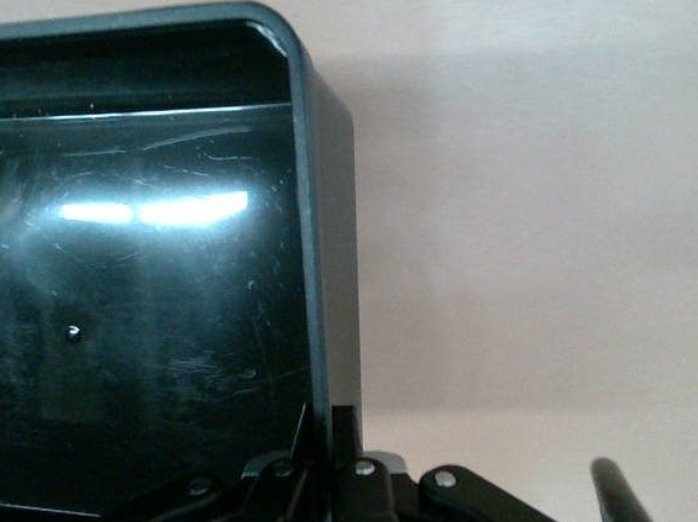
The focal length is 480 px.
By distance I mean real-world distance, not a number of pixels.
Input: Determine the distance from point column 515, row 238 to point column 473, row 45. Answer in a sentence.
Output: A straight line from point column 515, row 238 to point column 473, row 45 would be 0.127 metres long.
Input: what depth is point column 193, row 241 at
Answer in a sentence.
Output: The photo places point column 193, row 241 at a depth of 0.240 metres.
Input: What's the z-distance of point column 473, row 45 from the camera? Answer in a sentence.
Output: The photo places point column 473, row 45 at a depth of 0.280 metres.
Input: Which one is deeper in the image, point column 187, row 107 or point column 631, row 4? Answer in a sentence.
Output: Between point column 631, row 4 and point column 187, row 107, the object deeper in the scene is point column 631, row 4.
